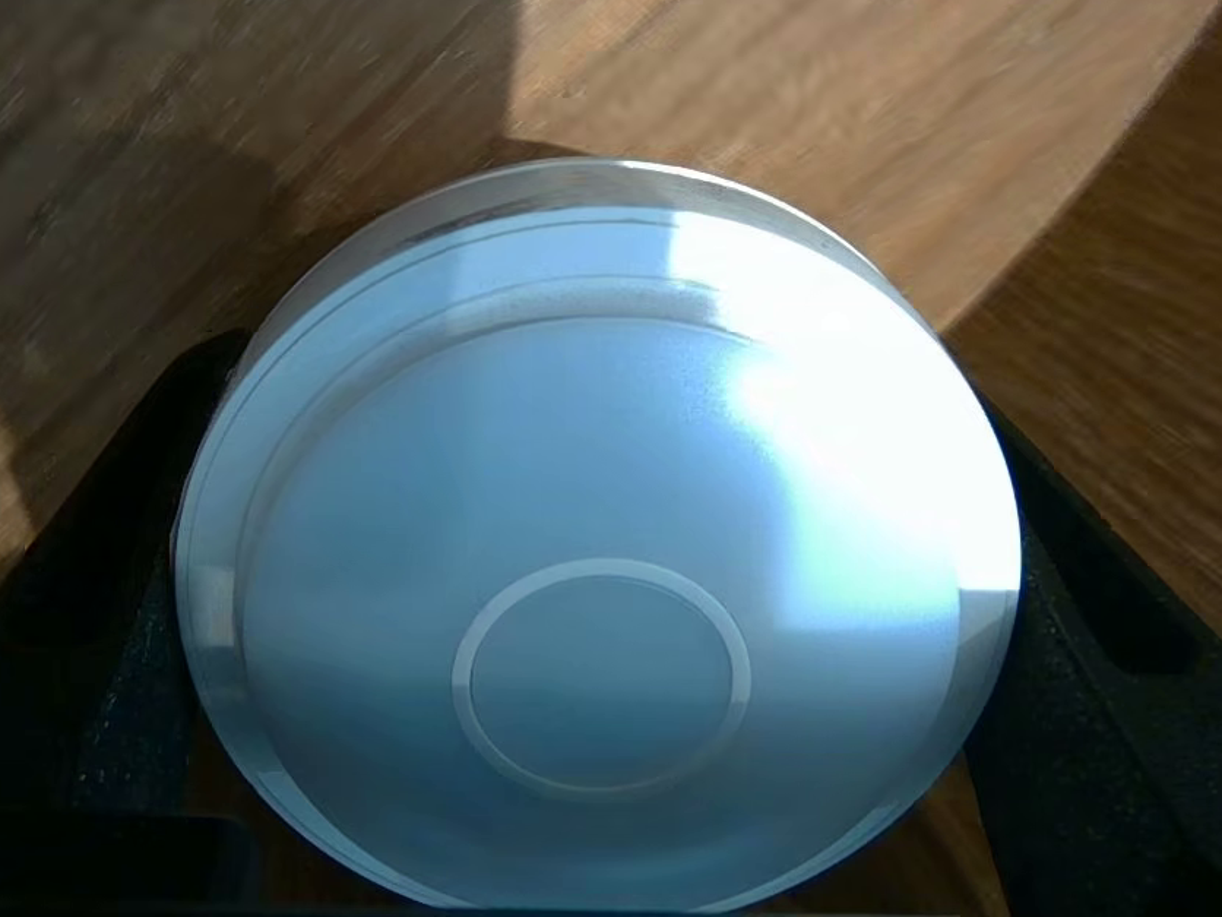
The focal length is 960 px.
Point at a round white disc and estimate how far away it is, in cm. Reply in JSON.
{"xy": [594, 549], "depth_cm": 7.9}
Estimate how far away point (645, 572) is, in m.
0.079
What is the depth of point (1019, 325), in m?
0.154
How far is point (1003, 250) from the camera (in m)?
0.159
